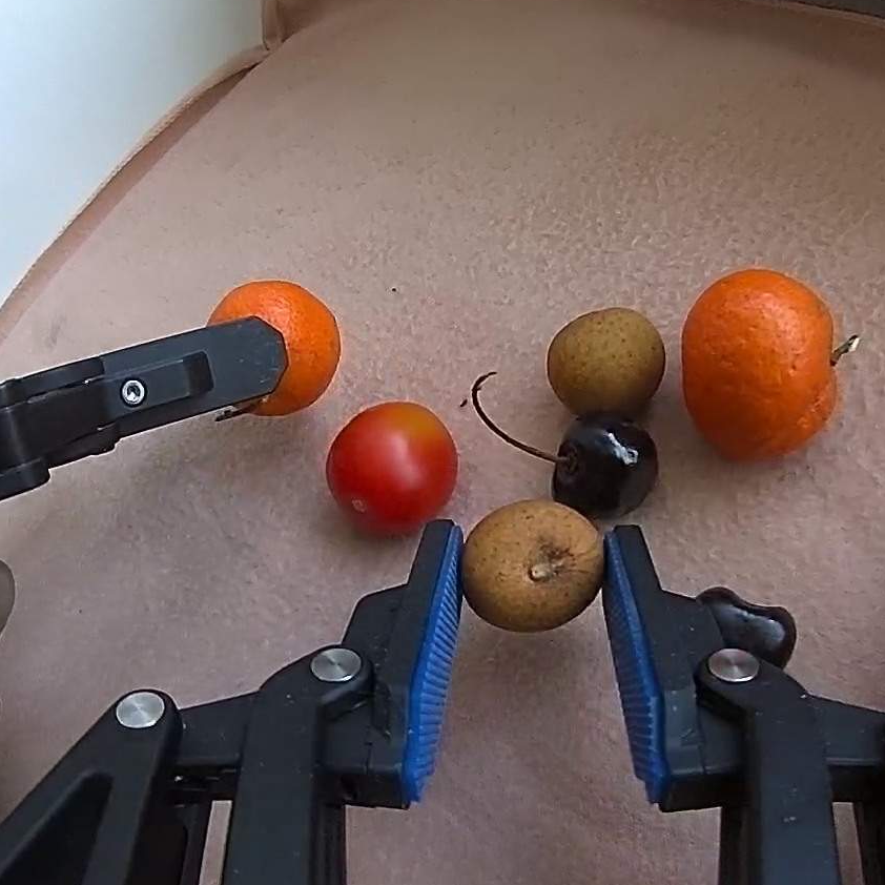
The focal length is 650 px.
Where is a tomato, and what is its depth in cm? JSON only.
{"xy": [393, 461], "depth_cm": 14.4}
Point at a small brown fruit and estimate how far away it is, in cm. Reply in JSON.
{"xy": [533, 557], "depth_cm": 10.9}
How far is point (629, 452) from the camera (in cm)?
13.5
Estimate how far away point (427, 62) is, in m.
0.28
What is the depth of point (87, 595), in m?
0.17
